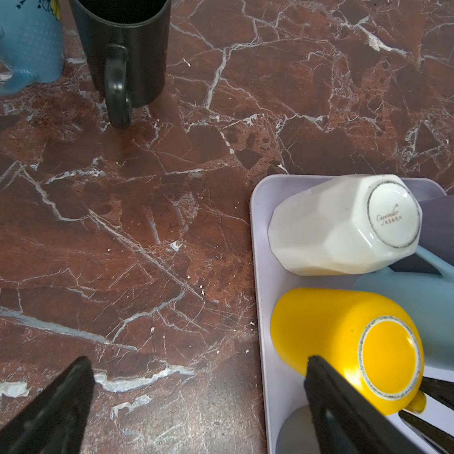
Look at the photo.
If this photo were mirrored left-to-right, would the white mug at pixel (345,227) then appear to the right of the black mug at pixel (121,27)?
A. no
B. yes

A. no

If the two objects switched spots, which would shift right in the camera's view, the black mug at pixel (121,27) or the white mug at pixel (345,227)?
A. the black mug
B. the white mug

A. the black mug

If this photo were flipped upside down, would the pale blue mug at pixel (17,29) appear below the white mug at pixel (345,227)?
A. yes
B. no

A. yes

